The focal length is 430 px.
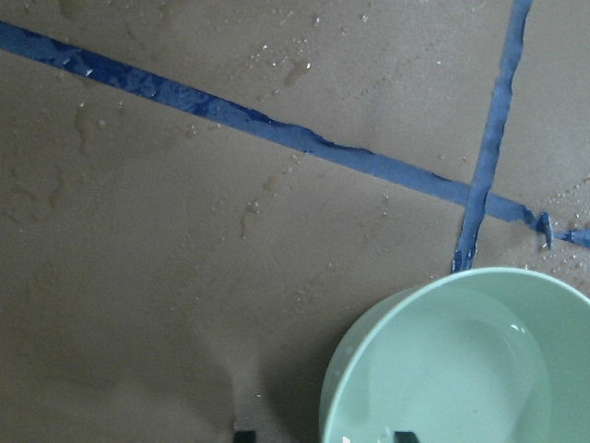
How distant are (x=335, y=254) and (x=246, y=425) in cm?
7.6

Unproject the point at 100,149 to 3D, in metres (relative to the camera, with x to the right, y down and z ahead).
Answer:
(-0.073, -0.028, 0.161)

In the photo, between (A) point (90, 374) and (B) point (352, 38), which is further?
(B) point (352, 38)

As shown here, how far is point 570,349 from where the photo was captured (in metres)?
0.167

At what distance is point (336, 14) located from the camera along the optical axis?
181 millimetres

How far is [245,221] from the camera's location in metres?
0.170

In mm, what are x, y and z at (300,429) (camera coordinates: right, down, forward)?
(2, 82, 172)

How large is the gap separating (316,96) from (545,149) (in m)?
0.111

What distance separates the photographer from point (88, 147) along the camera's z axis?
6.29 inches

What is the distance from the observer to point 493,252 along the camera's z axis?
0.192 m

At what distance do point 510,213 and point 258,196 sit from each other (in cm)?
11.5

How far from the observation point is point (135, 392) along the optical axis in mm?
160

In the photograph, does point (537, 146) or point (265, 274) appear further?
point (537, 146)

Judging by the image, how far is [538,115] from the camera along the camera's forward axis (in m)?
0.199

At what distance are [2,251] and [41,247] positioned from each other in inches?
0.50

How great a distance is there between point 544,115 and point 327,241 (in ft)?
0.394

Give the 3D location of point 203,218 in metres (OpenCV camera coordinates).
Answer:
(-0.036, -0.002, 0.167)

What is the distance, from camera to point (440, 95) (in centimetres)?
18.9

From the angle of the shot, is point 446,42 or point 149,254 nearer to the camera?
point 149,254

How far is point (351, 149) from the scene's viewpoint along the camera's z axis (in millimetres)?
180

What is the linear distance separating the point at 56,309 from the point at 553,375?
0.654 ft
